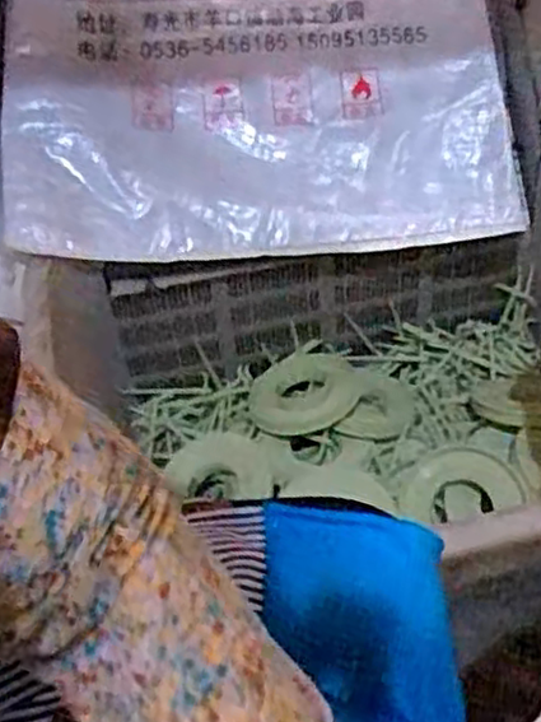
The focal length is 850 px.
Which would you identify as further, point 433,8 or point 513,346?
point 513,346

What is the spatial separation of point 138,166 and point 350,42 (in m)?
0.283

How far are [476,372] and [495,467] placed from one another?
0.204m

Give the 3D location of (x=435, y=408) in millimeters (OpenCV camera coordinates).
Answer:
(202, 55, 1048)

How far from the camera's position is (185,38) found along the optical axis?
94.6 cm

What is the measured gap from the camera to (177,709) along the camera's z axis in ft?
1.175

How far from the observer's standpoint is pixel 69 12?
0.940 meters

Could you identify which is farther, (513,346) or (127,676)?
(513,346)

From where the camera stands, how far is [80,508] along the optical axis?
14.05 inches

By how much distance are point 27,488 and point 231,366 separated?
2.379 ft

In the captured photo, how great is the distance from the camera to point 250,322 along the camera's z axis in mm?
1011

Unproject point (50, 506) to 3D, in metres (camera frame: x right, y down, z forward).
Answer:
(-0.086, 0.055, 0.345)

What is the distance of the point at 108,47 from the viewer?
3.092ft

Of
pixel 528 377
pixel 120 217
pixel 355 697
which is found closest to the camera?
pixel 355 697

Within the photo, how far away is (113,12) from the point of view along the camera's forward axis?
94.4cm

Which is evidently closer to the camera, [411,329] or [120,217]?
[120,217]

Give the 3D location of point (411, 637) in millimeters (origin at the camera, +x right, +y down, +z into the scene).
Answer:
(81, 155, 506)

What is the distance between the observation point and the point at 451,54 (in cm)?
93.1

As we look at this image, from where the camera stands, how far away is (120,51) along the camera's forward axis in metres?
0.943

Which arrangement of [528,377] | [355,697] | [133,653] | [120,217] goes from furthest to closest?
[528,377] > [120,217] > [355,697] > [133,653]

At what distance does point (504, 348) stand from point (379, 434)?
212mm

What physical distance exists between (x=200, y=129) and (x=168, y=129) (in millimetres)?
36

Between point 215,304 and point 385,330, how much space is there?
8.81 inches
